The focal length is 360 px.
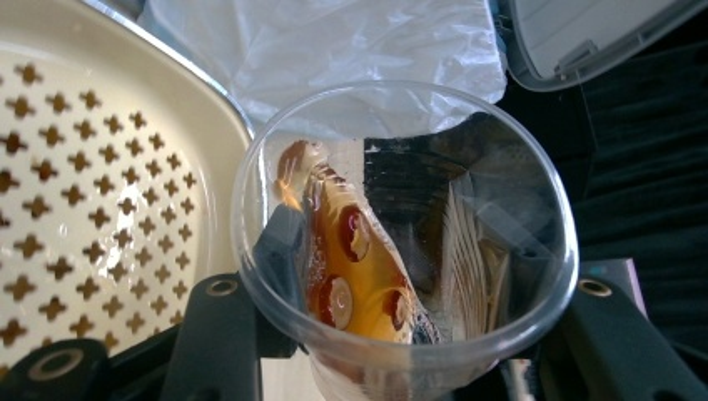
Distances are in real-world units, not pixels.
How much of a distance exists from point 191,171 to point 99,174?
42 millimetres

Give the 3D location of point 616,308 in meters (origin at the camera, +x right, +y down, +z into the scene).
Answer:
(0.048, 0.020, 0.066)

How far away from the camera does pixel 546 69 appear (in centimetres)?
29.0

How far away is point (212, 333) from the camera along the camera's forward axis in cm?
6.1

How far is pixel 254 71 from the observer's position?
0.237 meters

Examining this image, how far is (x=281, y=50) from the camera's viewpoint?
0.734 ft

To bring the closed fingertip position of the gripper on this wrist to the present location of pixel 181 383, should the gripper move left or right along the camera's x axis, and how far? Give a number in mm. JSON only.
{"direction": "left", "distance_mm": 33}

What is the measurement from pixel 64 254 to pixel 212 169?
0.231 ft

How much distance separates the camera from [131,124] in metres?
0.149

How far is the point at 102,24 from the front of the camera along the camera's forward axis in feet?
0.407

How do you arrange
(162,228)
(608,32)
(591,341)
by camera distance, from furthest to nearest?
(608,32)
(162,228)
(591,341)

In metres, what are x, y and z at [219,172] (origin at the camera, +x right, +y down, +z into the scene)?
(-0.065, -0.013, 0.177)

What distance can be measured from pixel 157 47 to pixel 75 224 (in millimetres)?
72

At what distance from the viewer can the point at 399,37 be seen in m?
0.212

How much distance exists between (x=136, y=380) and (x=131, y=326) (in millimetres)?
89

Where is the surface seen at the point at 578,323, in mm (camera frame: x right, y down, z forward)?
(39, 22, 63)

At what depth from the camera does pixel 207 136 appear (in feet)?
0.561

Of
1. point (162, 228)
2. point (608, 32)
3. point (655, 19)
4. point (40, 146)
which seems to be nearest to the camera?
point (40, 146)

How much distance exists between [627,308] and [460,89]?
0.211m

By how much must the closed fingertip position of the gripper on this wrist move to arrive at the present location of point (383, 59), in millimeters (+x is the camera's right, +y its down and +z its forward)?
(10, -94, 113)

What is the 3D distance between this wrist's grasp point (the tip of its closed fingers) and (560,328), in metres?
0.056

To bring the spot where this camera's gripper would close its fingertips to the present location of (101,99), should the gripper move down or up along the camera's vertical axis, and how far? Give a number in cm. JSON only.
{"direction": "up", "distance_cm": 4.6}

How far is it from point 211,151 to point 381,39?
0.118 metres

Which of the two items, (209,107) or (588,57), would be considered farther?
(588,57)

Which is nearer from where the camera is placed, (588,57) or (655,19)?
(655,19)

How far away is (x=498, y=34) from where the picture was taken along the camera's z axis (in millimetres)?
323

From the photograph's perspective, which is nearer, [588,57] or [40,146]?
[40,146]
